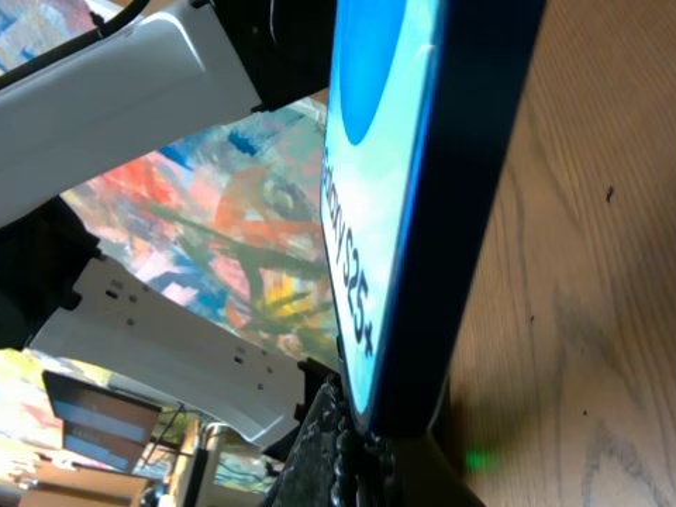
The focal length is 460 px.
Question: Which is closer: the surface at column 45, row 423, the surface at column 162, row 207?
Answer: surface at column 162, row 207

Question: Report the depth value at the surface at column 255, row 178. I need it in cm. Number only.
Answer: 96.8

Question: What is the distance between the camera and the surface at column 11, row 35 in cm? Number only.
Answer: 78.7

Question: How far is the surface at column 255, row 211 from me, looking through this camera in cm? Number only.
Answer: 104.6

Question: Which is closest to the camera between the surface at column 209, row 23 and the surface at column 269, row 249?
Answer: surface at column 209, row 23

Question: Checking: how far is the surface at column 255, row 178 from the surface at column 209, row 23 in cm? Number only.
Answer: 78.6

